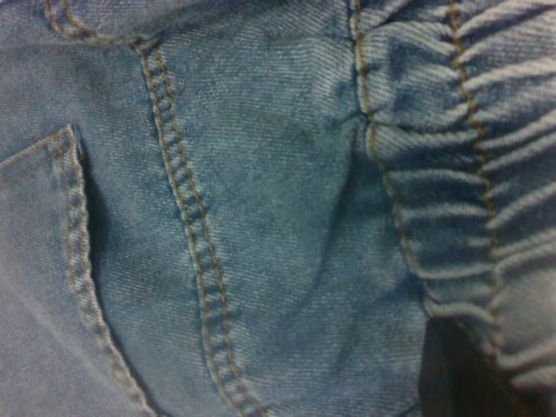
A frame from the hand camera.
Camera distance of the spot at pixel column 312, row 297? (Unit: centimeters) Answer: 14.3
